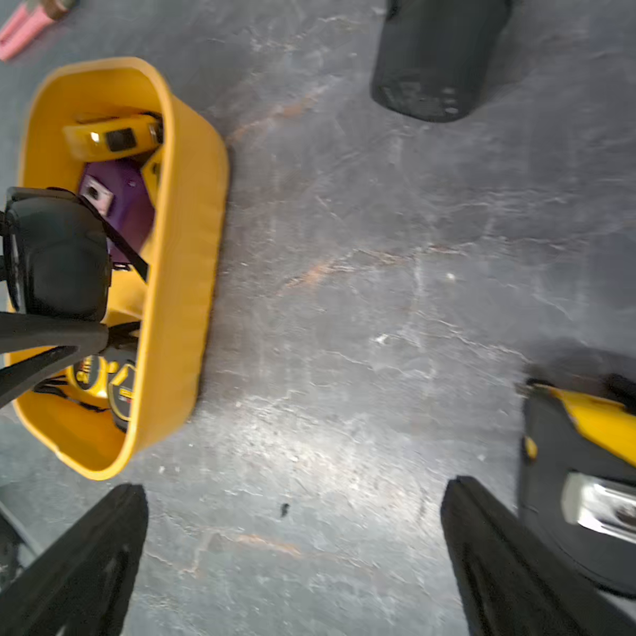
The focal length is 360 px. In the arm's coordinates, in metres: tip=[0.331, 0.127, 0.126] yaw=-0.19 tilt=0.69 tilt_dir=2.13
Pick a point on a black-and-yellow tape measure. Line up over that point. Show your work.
Black-and-yellow tape measure: at (634, 485)
Going straight down, the gripper lands at: (400, 411)
Error right in the image ≈ 0.090 m
Error up in the image ≈ -0.007 m
Image right, in the arm's axes = (cos(yaw), sin(yaw)) = (cos(-0.19), sin(-0.19)) = (0.982, -0.189)
Image up, in the arm's axes = (-sin(yaw), cos(yaw)) = (0.189, 0.982)
Move = error right × image right + error up × image up = 0.090 × (0.982, -0.189) + (-0.007) × (0.189, 0.982) = (0.087, -0.024) m
New position = tip + move = (0.331, 0.127) + (0.087, -0.024) = (0.418, 0.103) m
Length of the move = √(0.087² + (-0.024)²) = 0.090 m
Lined up to begin with (within 0.02 m)? 0.090 ≥ 0.02, so no
